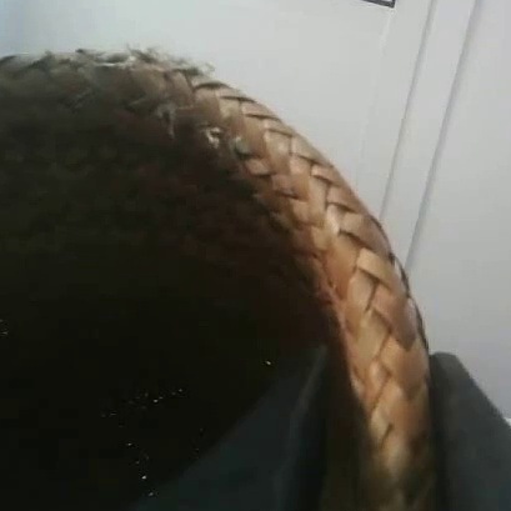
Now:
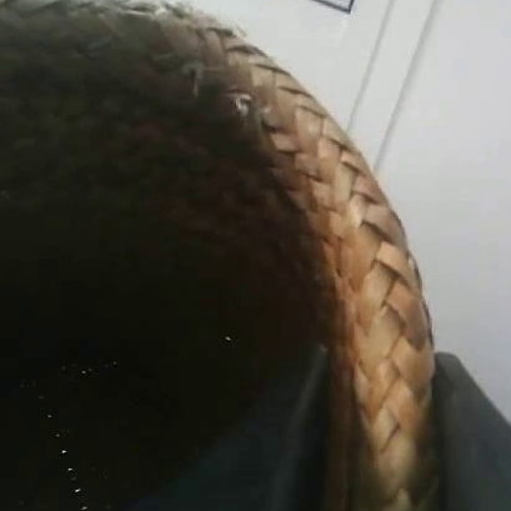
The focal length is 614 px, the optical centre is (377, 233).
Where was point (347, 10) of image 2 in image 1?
[391, 4]
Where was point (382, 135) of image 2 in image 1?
[437, 132]
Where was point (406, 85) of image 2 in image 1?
[458, 77]
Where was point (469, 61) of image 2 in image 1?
out of view
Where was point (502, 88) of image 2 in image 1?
out of view
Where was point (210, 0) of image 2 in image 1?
[253, 10]
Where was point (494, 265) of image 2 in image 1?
out of view
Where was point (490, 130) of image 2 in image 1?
out of view
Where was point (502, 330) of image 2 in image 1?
out of view
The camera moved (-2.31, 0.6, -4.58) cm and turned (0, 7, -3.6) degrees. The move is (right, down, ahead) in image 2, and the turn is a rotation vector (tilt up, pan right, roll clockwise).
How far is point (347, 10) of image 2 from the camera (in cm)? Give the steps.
Same point in image 1: (391, 4)
Lens distortion: small
Corrected for the turn = (391, 4) rotated by (0, -7, 3.6) degrees = (330, 2)
Disparity in x = 330 - 347 = -17 px
Pixels from centre = 330 - 377 = -47 px
Depth = (focal length × move right - pixels from centre × move ahead) / disparity = (614 × (-2.31) - (-47) × (-4.58)) / (-17) = (-1418.34 - 215.26) / (-17) = -1633.6 / (-17) = 96.1 cm
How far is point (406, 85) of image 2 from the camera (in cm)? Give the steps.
Same point in image 1: (458, 77)
Lens distortion: small
Corrected for the turn = (458, 77) rotated by (0, -7, 3.6) degrees = (392, 81)
Disparity in x = 392 - 406 = -14 px
Pixels from centre = 392 - 377 = 15 px
Depth = (focal length × move right - pixels from centre × move ahead) / disparity = (614 × (-2.31) - 15 × (-4.58)) / (-14) = (-1418.34 - (-68.7)) / (-14) = -1349.64 / (-14) = 96.4 cm
